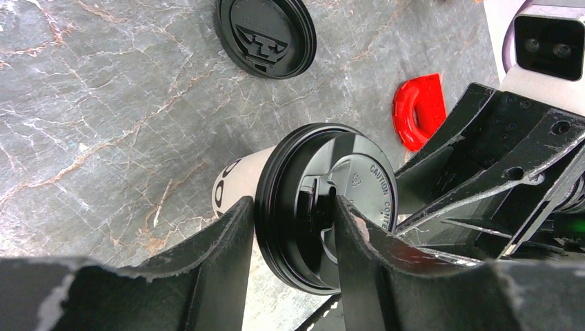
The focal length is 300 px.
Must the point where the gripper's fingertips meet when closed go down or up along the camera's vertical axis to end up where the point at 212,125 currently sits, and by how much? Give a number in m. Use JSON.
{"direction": "up", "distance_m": 0.050}

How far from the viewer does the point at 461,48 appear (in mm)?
468

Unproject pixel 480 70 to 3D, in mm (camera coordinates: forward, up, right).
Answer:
(506, 164, 314)

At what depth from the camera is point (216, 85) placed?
23.4cm

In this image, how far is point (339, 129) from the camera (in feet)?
0.51

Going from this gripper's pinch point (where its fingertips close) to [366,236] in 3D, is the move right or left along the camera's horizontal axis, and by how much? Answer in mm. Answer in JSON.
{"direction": "right", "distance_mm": 24}

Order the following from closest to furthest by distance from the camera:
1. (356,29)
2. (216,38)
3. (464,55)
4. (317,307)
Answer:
(216,38), (317,307), (356,29), (464,55)

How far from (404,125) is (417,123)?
0.130 feet

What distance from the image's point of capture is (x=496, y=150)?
0.636ft

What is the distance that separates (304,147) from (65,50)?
0.530ft

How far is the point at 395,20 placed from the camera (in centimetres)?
37.1

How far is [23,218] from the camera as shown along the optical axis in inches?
6.56

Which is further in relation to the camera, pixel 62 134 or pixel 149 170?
pixel 149 170

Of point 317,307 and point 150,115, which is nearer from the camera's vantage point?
point 150,115

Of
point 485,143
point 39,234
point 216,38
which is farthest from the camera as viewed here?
point 216,38

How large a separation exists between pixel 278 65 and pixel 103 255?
194 millimetres

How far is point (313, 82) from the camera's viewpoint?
292 millimetres

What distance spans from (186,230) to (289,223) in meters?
0.12

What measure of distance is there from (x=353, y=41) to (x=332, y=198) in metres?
0.24

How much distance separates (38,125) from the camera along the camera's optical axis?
0.17 m

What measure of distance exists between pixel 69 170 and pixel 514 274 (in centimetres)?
21.9

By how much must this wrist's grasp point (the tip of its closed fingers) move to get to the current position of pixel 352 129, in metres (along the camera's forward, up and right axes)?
(0.013, 0.038, 0.032)

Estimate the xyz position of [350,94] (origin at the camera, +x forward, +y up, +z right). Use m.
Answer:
(0.320, 0.077, 0.057)

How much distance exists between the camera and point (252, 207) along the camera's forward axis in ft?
0.44

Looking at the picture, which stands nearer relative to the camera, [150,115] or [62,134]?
[62,134]

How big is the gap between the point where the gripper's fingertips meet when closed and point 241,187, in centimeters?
4.1

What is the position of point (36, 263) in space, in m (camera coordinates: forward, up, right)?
(0.034, -0.011, -0.030)
